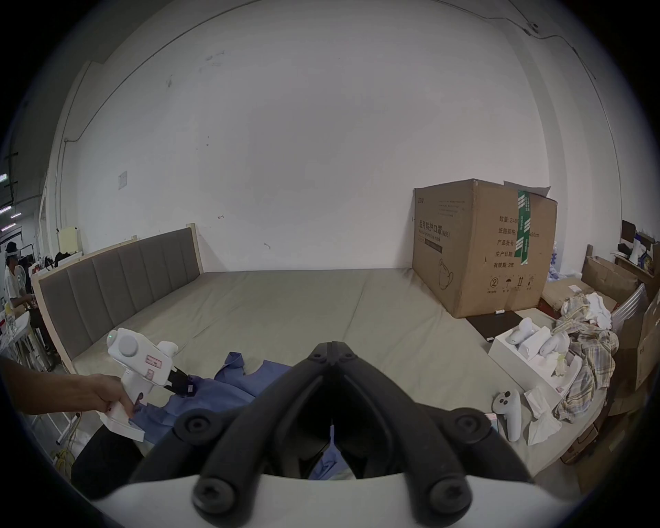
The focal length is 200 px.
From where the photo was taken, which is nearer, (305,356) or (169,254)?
(305,356)

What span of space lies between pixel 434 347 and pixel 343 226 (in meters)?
0.85

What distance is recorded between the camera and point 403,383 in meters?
0.38

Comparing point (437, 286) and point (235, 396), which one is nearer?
point (235, 396)

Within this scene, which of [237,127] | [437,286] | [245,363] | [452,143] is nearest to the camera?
[245,363]

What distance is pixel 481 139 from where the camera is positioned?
2.836 ft

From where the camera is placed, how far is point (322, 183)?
3.572 ft

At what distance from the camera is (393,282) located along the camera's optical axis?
37.84 inches

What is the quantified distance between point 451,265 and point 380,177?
0.66 meters

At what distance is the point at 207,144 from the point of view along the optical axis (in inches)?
40.69

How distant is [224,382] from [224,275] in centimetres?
97.4

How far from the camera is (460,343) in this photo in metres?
0.48

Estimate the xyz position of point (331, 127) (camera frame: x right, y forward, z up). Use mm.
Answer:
(12, 979, 811)

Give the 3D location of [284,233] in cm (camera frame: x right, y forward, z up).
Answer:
(-28.7, 119.2, 19.4)

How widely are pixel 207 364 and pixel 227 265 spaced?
3.176 ft

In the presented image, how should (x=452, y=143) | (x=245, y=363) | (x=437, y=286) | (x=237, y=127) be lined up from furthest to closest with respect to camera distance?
(x=237, y=127), (x=452, y=143), (x=437, y=286), (x=245, y=363)

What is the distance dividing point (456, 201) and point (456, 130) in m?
0.77

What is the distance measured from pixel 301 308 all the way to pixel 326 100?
1190 mm

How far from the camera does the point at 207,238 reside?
123.4cm

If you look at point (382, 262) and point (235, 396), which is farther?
point (382, 262)

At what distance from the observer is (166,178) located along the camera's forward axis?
1.11 m

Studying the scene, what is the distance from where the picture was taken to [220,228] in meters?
1.21

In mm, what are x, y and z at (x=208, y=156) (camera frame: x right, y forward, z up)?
(-850, 1062, 754)
